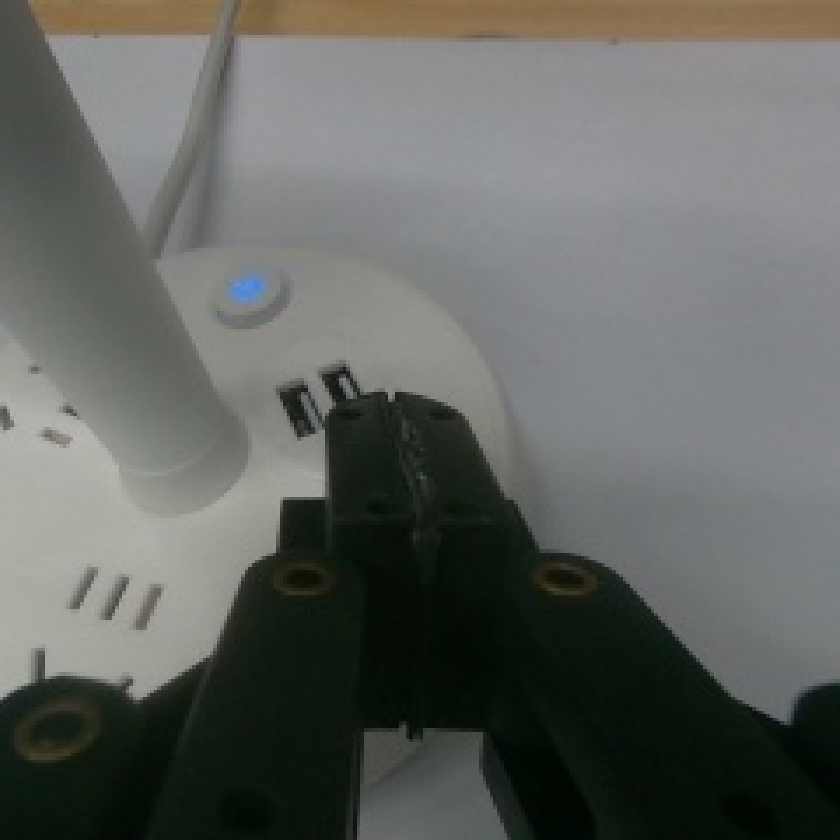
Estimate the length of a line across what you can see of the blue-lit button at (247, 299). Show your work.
Real span ≈ 1.5 cm
Endpoints: (218, 299), (288, 299)
Span in the image = 288 - 218 = 70 px
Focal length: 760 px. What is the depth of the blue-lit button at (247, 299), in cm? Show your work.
Distance = focal length * real span / span in the image = 760 * 1.5 / 70 = 16.3 cm
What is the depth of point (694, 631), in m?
0.133
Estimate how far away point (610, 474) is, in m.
0.154
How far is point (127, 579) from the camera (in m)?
0.126
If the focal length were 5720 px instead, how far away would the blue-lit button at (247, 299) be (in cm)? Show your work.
Distance = focal length * real span / span in the image = 5720 * 1.5 / 70 = 122.6 cm
